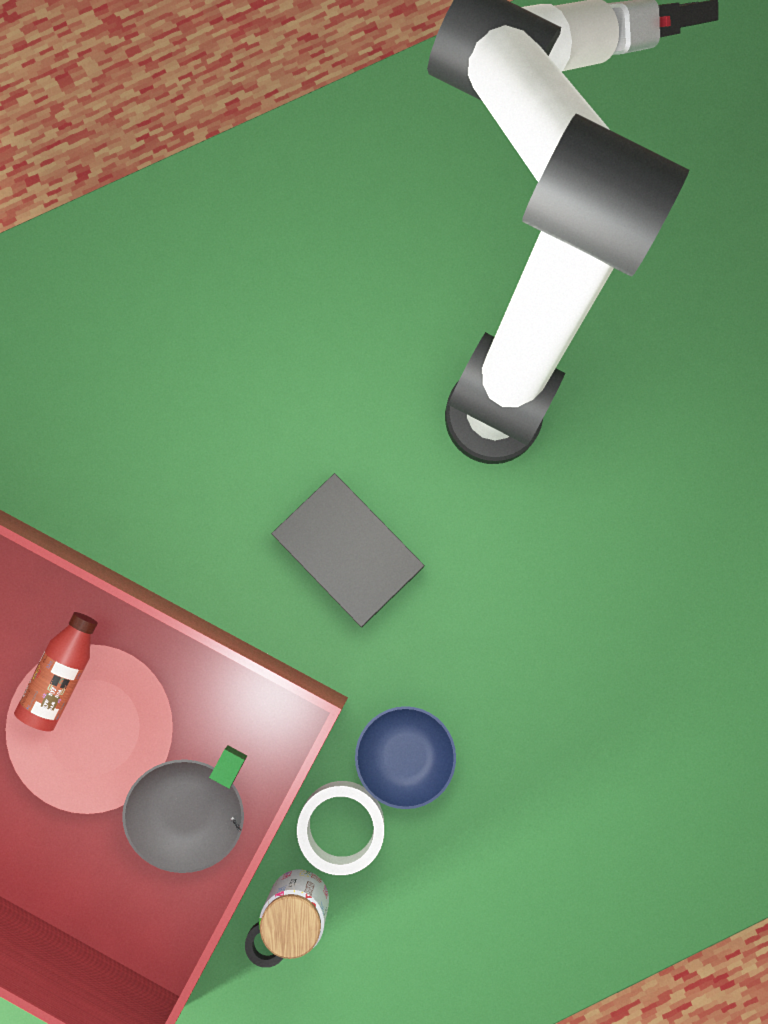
- depth of the jar near <294, 914>
Measure in feet.
= 4.0
- What's the z-distance of the spot at pixel <63, 750> from the camera in feet?
= 4.5
- Find the depth of the box near <348, 550>. Measure in feet.
= 4.4
- Find the distance between the bowl near <182, 817> and the camera. Measure in feet.
= 4.4
- How far apart, point to point, are the jar near <294, 914> and the box near <348, 550> in feet?
= 1.3
